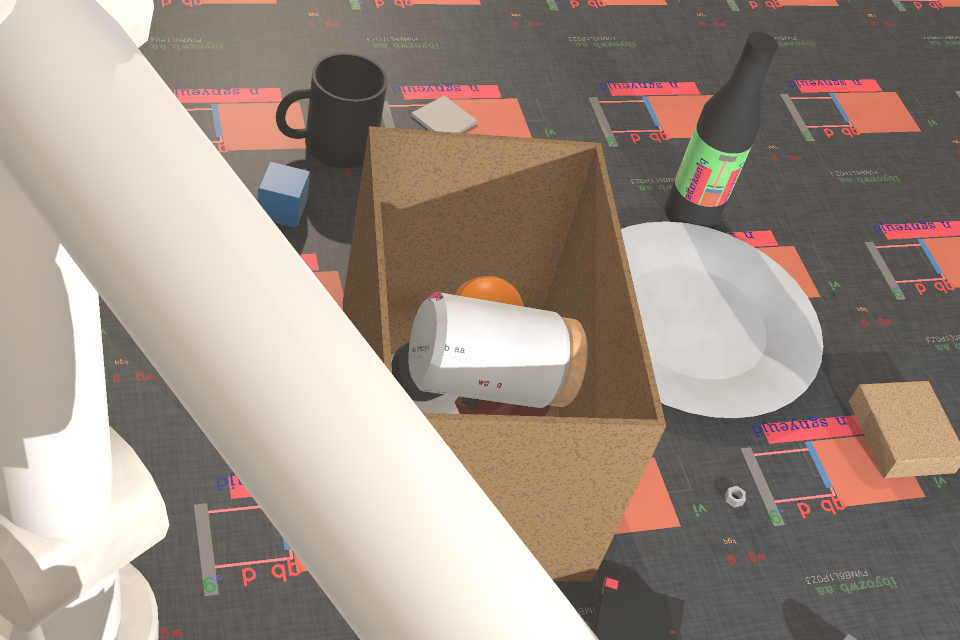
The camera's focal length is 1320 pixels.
- For this image, determine the depth of the box at (906, 429).
- Close to 1.24 meters.
- What's the distance to the nut at (738, 493) from the camera position?
- The depth is 1.18 meters.
- Where along the depth axis is the mug at (336, 116), counting from the camera?
- 1.32 meters or so.
- What distance separates the tile at (444, 116) from the camera?
- The camera is 1.45 meters from the tile at (444, 116).
- Depth of the point at (460, 2) from the viewer?
- The camera is 1.61 meters from the point at (460, 2).
- I'd like the distance from the camera to the point at (699, 312).
- I'd say 1.32 meters.
